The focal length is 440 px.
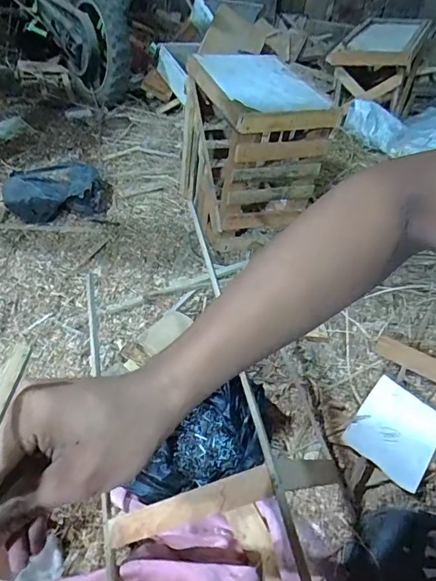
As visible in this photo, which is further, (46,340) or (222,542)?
(46,340)

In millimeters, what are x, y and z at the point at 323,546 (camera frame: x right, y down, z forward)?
(123, 298, 516)

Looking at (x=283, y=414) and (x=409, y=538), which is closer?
(x=409, y=538)

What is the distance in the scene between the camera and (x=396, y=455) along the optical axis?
1.958 feet

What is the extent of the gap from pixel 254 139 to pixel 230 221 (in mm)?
174

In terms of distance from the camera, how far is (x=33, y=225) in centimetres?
91.7

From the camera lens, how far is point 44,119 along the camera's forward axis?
139.6cm

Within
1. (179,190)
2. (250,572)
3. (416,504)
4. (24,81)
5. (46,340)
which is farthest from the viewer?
(24,81)

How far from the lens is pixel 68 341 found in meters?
0.728

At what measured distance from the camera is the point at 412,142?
1285 mm

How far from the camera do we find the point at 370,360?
72.7 cm

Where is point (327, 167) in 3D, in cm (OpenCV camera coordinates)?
(28.2, -32.0, 115.0)

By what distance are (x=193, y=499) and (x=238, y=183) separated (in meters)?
0.556

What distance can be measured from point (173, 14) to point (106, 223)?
1470 mm

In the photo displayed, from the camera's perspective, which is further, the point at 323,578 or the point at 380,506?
the point at 380,506

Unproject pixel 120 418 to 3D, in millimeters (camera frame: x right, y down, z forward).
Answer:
(-57, 75, 260)

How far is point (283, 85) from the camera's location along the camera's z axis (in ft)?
2.810

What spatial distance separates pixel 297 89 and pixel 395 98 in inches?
26.35

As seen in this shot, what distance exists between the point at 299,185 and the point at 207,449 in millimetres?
536

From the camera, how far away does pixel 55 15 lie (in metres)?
1.442

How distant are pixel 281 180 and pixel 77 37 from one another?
0.978 m

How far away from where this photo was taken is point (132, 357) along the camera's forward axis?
1.967 feet

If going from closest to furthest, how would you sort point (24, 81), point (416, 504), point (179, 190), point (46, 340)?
1. point (416, 504)
2. point (46, 340)
3. point (179, 190)
4. point (24, 81)
